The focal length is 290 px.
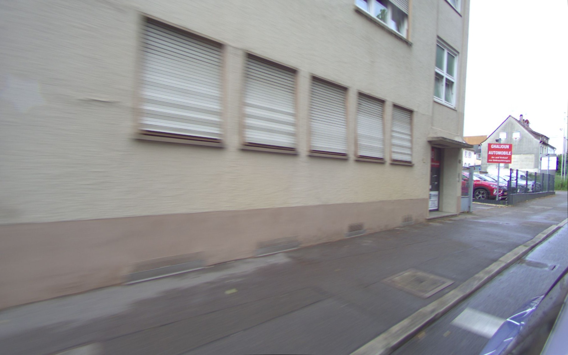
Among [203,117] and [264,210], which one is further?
[264,210]

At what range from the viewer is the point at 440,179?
1041 cm

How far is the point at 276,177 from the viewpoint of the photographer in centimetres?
493

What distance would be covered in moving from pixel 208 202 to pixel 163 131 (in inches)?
43.7

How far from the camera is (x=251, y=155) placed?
4.59 meters

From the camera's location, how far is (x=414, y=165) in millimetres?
8008

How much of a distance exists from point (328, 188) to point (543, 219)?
362 inches

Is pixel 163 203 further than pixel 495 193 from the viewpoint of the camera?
No

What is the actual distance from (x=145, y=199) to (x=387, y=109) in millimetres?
5734

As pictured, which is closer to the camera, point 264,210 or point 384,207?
point 264,210

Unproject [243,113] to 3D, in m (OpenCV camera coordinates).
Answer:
(-0.56, -0.88, 4.47)

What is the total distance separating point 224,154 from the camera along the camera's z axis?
4.28 metres

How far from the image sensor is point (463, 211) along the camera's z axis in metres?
11.4

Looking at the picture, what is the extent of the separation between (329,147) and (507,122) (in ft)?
221

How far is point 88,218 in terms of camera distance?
3229mm

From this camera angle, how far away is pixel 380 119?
274 inches

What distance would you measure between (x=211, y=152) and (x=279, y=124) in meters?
1.32

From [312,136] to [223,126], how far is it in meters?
1.86

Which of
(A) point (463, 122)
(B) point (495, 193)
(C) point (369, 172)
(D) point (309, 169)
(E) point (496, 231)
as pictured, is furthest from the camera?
(B) point (495, 193)

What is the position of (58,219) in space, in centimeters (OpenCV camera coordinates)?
(-231, 45, 305)

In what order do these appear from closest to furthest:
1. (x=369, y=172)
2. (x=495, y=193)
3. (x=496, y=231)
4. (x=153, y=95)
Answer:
(x=153, y=95) → (x=369, y=172) → (x=496, y=231) → (x=495, y=193)

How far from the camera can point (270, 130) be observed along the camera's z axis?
188 inches

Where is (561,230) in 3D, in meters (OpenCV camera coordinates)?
(8.02, 1.54, 8.38)
